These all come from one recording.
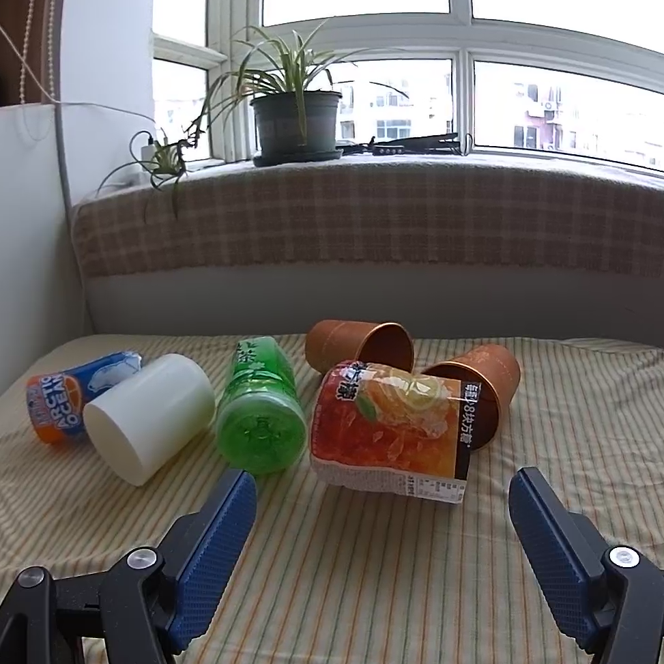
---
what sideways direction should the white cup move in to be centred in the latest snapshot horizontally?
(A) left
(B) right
B
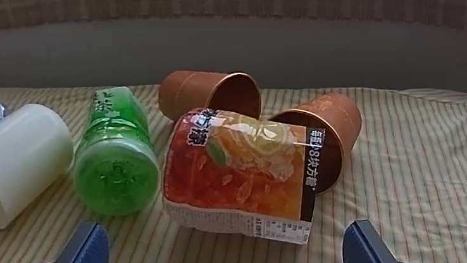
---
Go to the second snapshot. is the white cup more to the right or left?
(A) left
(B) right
A
